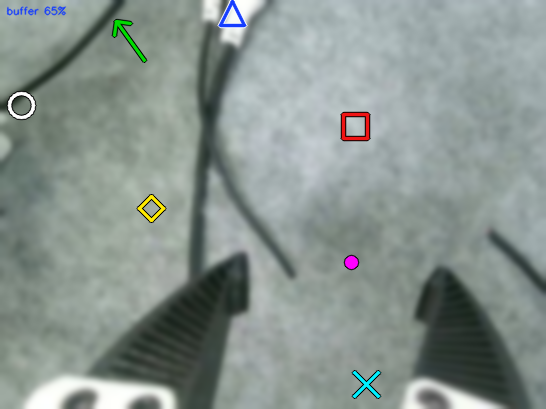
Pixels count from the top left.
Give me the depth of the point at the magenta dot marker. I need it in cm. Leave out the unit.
18.9
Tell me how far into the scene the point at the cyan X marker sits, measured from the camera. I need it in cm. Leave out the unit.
18.8
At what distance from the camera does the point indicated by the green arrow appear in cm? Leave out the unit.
18.4
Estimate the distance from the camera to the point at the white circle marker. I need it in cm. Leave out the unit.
18.1
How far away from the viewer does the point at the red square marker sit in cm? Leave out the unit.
19.2
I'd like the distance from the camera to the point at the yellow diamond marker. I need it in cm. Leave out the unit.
18.2
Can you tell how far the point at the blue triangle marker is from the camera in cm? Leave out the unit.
18.2
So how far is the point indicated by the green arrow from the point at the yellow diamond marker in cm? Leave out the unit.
9.0
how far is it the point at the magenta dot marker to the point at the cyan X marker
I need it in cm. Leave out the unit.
5.9
